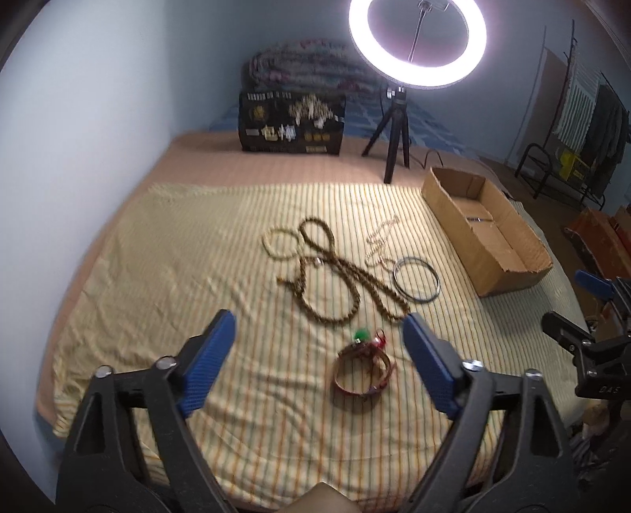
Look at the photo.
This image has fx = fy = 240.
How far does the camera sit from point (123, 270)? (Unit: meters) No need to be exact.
0.27 meters

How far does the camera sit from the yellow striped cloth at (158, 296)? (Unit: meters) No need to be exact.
0.26 meters

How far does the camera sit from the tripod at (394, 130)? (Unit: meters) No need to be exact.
0.43 meters

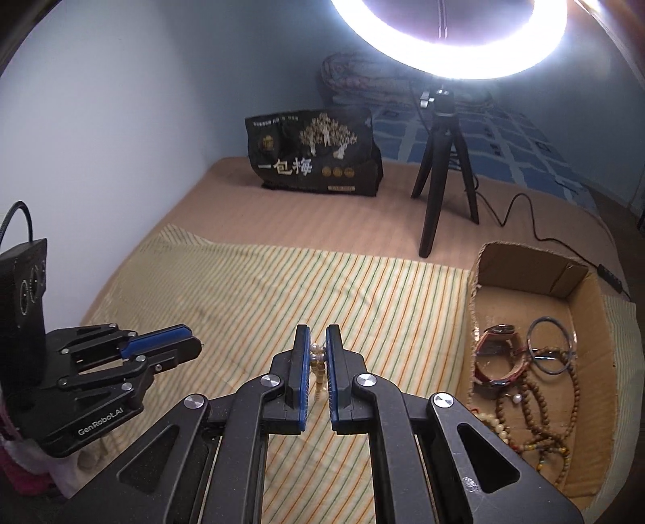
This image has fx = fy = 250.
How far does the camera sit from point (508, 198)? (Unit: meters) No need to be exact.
0.33 meters

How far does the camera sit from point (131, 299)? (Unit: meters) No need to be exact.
0.34 meters

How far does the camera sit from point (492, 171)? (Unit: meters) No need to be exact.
0.42 meters

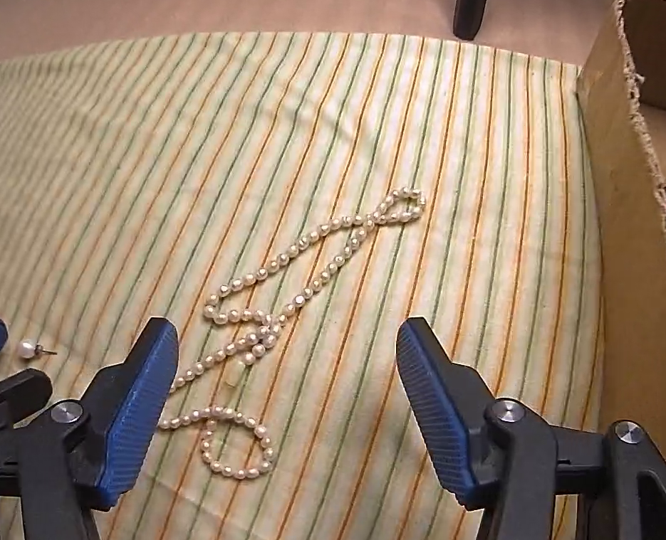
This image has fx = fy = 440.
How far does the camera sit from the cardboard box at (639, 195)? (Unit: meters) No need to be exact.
0.11 meters

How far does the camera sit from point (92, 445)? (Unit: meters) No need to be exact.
0.07 meters

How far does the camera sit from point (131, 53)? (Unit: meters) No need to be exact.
0.21 meters

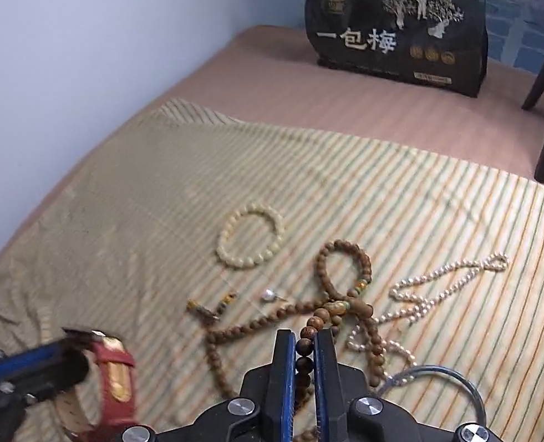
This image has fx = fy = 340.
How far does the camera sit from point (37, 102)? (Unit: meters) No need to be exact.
0.38 meters

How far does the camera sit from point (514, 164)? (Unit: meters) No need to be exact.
0.26 meters

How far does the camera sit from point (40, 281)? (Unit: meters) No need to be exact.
0.32 meters

